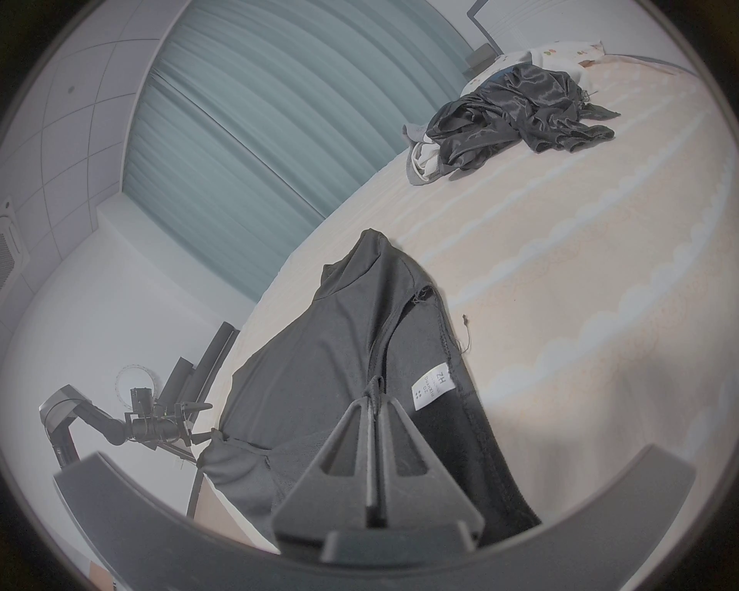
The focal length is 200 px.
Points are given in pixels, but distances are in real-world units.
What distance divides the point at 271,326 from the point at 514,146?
2.275ft

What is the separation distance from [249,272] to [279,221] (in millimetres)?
854

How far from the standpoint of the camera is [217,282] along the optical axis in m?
2.164

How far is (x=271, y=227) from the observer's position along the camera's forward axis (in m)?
1.713

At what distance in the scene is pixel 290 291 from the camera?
63.7cm

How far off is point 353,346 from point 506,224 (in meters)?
0.196

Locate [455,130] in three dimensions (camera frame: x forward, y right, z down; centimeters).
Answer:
(25.9, 14.4, -27.6)

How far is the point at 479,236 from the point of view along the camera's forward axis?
178 mm

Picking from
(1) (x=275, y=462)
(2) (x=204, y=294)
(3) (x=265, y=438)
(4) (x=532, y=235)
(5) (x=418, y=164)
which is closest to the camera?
(4) (x=532, y=235)

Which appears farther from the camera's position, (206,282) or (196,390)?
(206,282)

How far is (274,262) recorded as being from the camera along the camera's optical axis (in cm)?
202.4

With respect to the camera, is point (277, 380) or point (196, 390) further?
point (196, 390)

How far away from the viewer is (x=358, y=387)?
165 mm

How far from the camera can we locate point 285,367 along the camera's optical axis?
0.301 metres

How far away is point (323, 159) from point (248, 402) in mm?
1560

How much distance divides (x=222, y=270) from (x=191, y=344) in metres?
0.954

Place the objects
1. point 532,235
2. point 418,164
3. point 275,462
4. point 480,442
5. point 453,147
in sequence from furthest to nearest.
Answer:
point 418,164 → point 453,147 → point 275,462 → point 532,235 → point 480,442

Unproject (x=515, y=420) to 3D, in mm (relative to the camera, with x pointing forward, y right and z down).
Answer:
(77, 75, 64)

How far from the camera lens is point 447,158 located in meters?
0.275

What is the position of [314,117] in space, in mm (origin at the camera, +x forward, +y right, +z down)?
(1065, -381, -1234)

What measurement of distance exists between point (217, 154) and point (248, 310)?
6.010 ft

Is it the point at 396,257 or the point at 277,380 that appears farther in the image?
the point at 277,380

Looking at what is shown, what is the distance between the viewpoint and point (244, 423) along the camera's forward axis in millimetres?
287
